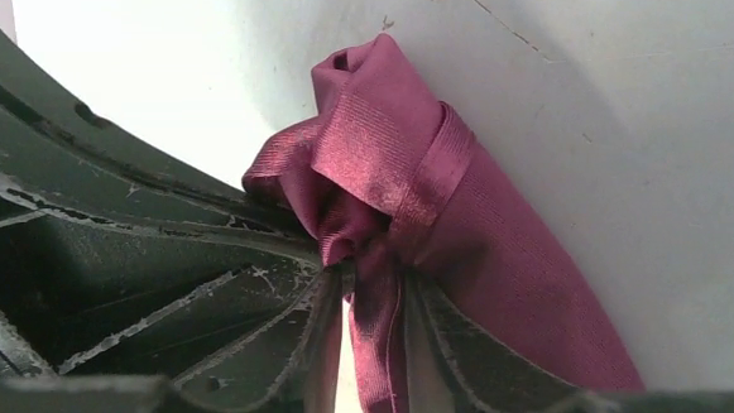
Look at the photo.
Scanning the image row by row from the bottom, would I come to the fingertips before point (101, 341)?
No.
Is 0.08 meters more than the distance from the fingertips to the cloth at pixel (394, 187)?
Yes.
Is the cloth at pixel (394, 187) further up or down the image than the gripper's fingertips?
Up.
